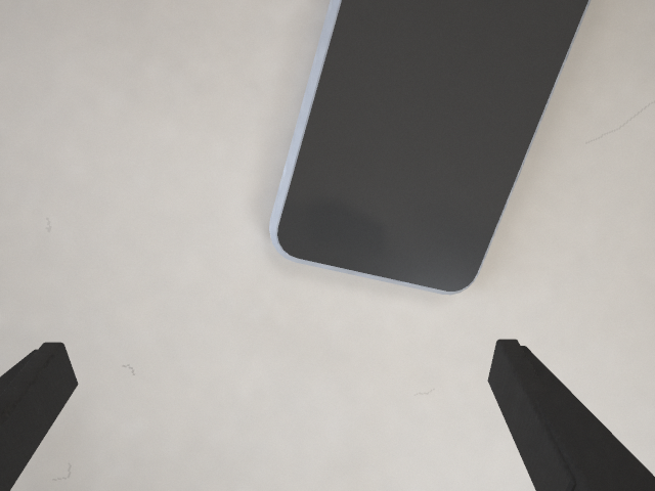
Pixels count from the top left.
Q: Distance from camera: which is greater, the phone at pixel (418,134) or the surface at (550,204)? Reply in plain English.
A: the surface at (550,204)
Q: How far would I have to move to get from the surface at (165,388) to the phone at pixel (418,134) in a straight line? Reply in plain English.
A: The distance is about 12.0 centimetres.
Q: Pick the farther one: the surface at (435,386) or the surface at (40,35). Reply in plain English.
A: Probably the surface at (435,386).
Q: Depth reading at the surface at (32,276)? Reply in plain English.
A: Estimated at 13.6 centimetres.
